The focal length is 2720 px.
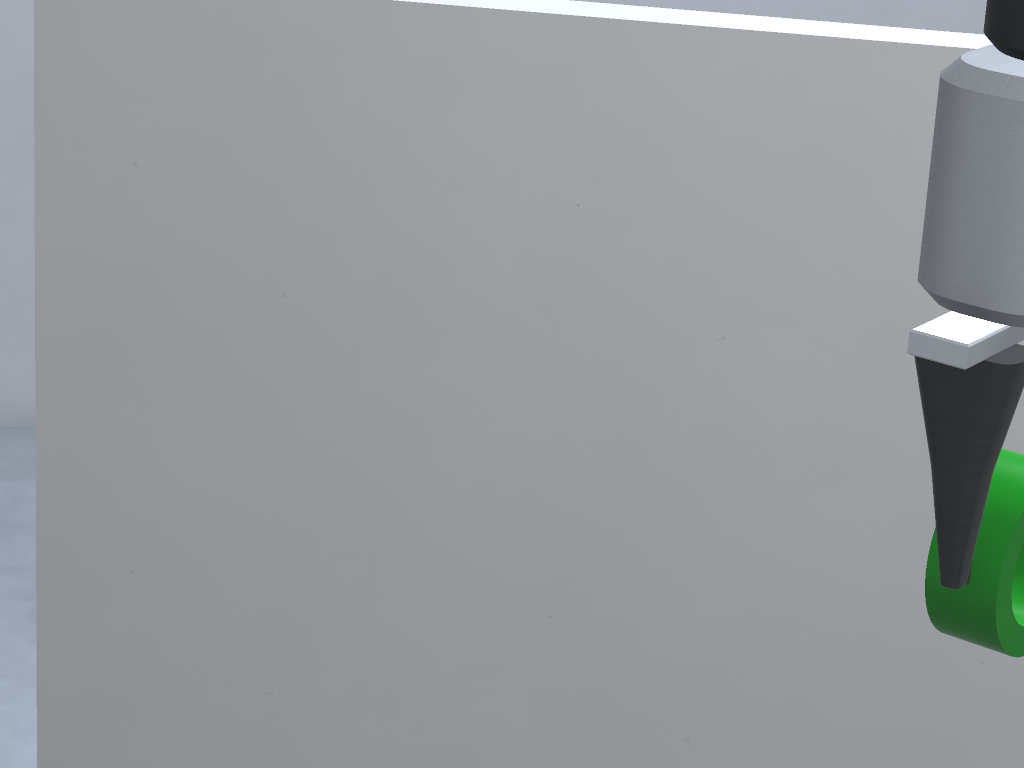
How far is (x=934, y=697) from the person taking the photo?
2.726ft

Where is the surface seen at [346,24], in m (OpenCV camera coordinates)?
(-0.048, -0.104, 0.785)

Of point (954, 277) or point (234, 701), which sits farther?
point (234, 701)

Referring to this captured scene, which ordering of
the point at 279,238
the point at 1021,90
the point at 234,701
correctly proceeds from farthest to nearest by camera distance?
the point at 234,701, the point at 279,238, the point at 1021,90

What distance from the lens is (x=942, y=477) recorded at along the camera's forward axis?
0.625 m

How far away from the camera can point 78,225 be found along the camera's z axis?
816 mm

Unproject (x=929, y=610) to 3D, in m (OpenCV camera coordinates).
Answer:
(0.100, 0.054, 0.655)

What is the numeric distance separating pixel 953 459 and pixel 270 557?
0.286 meters

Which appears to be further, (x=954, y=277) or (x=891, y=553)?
(x=891, y=553)

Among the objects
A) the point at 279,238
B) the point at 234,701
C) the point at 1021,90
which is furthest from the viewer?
the point at 234,701

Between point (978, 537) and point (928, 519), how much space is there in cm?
17.2

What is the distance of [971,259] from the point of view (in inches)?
23.90

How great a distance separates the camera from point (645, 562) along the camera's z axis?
2.718 ft

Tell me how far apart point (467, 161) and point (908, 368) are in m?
0.142

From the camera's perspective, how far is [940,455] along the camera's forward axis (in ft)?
2.044

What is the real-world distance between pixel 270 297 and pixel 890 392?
7.34 inches

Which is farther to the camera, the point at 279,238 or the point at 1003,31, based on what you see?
the point at 279,238

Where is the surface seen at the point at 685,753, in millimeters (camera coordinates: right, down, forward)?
(54, 115, 848)

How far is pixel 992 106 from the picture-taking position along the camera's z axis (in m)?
0.594

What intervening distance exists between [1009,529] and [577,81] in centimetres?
21.2

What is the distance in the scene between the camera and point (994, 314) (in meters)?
0.609

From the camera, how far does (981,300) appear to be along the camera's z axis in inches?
23.94
